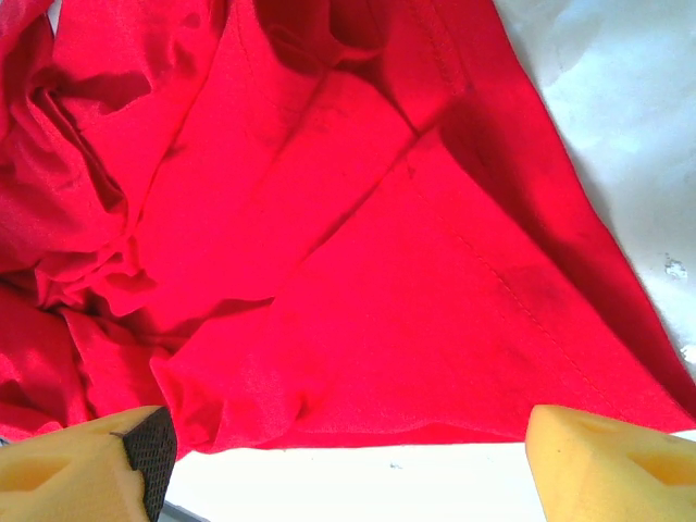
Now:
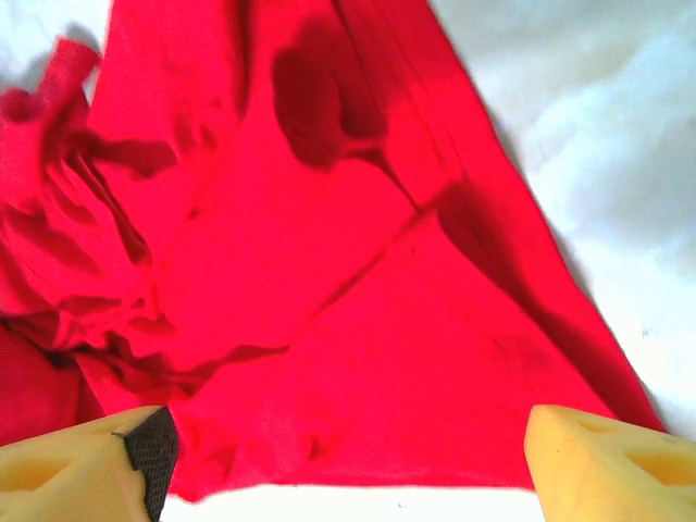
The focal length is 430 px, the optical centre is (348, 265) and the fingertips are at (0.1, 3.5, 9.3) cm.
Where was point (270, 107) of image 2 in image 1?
[252, 16]
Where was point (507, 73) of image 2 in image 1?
out of view
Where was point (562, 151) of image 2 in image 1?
[583, 53]
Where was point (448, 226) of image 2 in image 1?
[451, 146]
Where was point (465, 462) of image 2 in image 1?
[465, 412]
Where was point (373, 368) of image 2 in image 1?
[365, 314]
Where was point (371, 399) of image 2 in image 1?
[363, 349]
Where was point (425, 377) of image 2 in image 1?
[422, 321]
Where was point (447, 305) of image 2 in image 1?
[448, 237]
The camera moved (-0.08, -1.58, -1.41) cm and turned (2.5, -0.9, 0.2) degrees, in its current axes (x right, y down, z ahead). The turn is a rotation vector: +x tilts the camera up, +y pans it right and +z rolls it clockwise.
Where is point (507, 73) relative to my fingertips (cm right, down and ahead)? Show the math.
In image 1: out of view, so can't triangulate
Estimated depth ≈ 12.0 cm
Right of the camera = (x - centre x) × depth / focal length = (507 - 348) × 12.0 / 430 = 4.4 cm
Down from the camera = (y - centre y) × depth / focal length = (73 - 265) × 12.0 / 430 = -5.4 cm
From the fingertips = (right, down, depth) - fingertips = (4.4, -5.4, 12.0) - (0.1, 3.5, 9.3) = (4.3, -8.9, 2.7) cm
Between the fingers? no
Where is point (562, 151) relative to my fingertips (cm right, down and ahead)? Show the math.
In image 1: (583, 53)
Lens distortion: small
Corrected for the turn = (583, 53) rotated by (-2.5, 0.9, -0.2) degrees = (586, 73)
Parallax in y = 73 - 151 = -78 px
Pixels from centre = 73 - 265 = -192 px
Depth = (focal length × move down - pixels from centre × move ahead) / parallax = (430 × (-1.58) - (-192) × (-1.41)) / (-78) = (-679.4 - 270.72) / (-78) = -950.12 / (-78) = 12.2 cm
Right of the camera = (x - centre x) × depth / focal length = (562 - 348) × 12.2 / 430 = 6.1 cm
Down from the camera = (y - centre y) × depth / focal length = (151 - 265) × 12.2 / 430 = -3.2 cm
From the fingertips = (right, down, depth) - fingertips = (6.1, -3.2, 12.2) - (0.1, 3.5, 9.3) = (6.0, -6.7, 2.9) cm
Between the fingers? no
